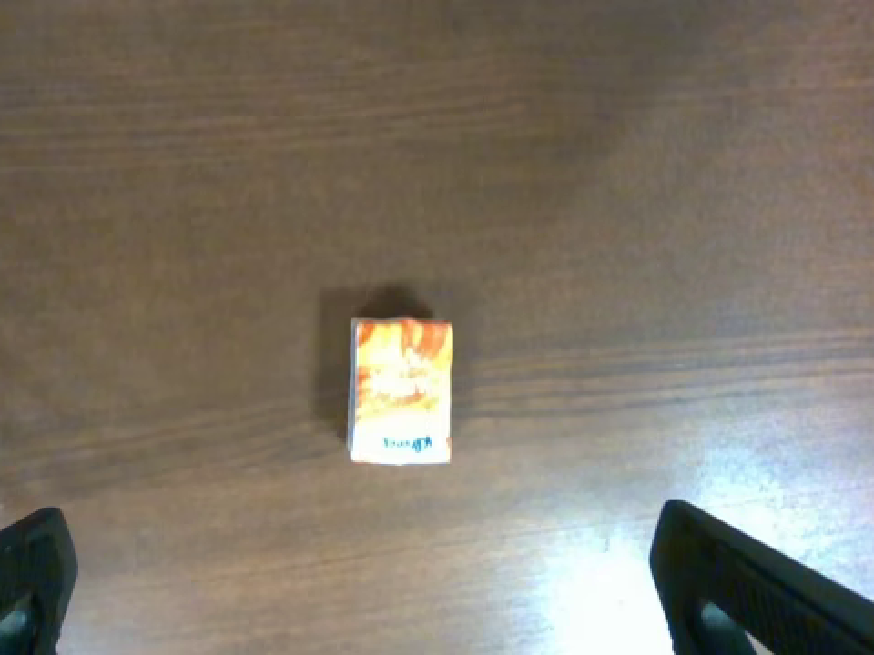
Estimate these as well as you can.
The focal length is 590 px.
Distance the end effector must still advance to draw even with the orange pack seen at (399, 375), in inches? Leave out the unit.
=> 7.7
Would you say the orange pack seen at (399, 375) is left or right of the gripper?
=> right
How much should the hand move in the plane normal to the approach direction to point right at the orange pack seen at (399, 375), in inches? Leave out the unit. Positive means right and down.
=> [0.6, 3.3]
